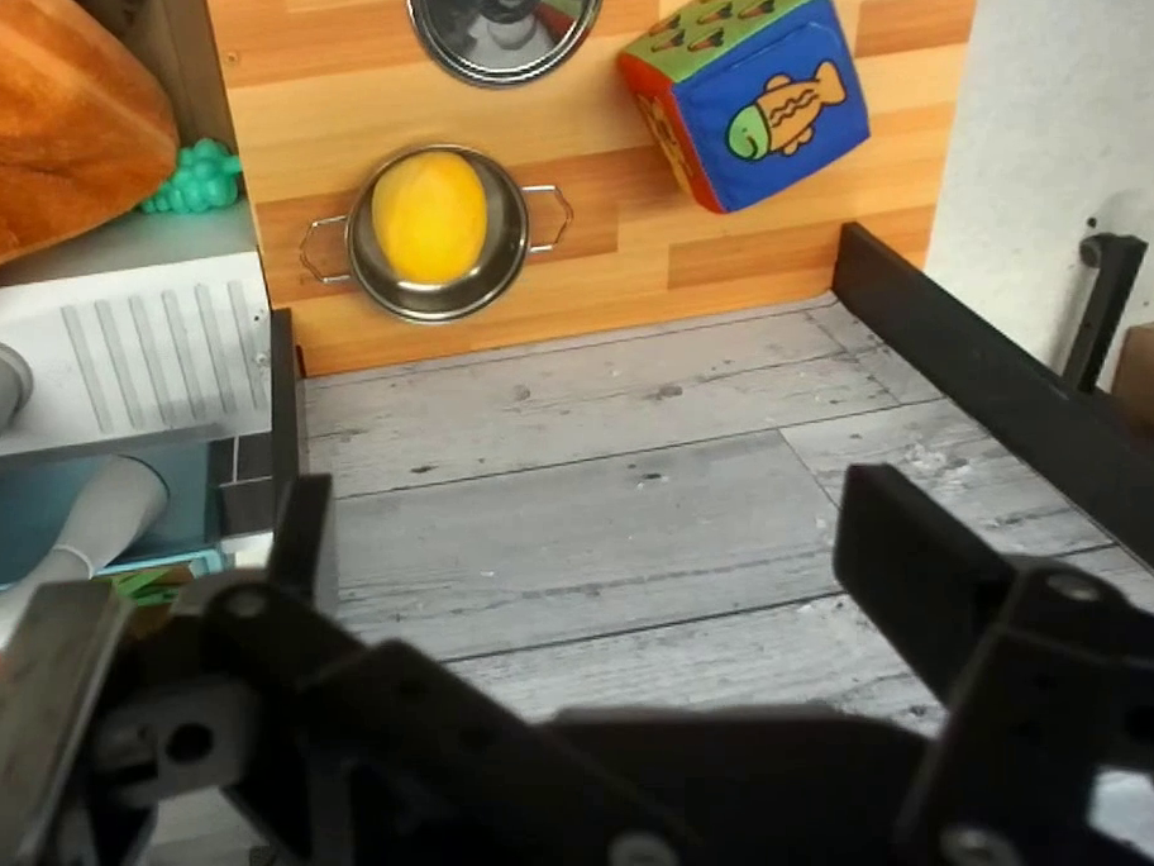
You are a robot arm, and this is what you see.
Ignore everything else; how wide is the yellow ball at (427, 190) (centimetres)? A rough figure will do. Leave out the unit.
6
